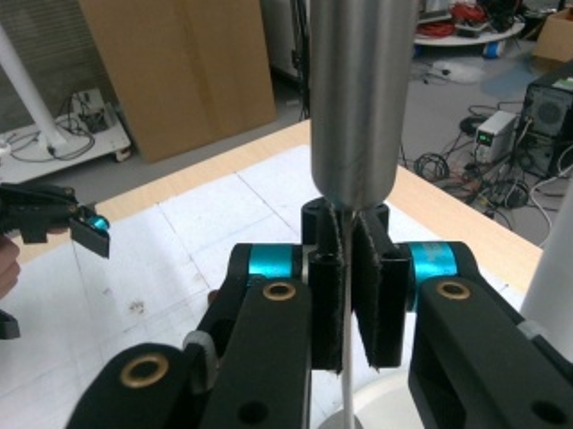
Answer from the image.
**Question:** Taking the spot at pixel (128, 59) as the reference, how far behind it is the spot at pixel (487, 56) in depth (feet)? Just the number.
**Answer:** 3.0

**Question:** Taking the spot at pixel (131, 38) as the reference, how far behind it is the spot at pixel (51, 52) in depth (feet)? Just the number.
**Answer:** 1.8

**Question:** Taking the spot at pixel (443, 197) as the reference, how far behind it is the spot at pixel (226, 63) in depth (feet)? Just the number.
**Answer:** 4.5

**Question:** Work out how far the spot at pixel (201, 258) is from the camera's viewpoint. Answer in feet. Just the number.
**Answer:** 1.6

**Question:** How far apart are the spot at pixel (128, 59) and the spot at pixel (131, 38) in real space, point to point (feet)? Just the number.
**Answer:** 0.3

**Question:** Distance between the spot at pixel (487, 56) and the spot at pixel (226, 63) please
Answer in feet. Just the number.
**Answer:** 6.1

